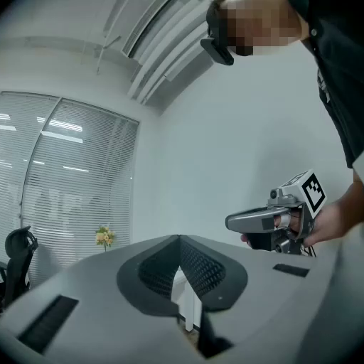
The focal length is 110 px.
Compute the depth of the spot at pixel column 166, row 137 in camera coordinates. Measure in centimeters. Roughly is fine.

About 137 cm.

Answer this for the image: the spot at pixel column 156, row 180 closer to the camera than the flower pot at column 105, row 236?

No

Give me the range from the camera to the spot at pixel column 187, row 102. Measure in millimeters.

About 1167 mm.

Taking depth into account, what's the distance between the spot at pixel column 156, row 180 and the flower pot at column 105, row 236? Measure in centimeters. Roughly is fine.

roughly 85 cm

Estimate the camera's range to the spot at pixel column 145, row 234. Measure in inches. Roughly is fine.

The spot at pixel column 145, row 234 sits about 44 in away.

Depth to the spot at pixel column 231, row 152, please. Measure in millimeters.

Estimated at 689 mm.

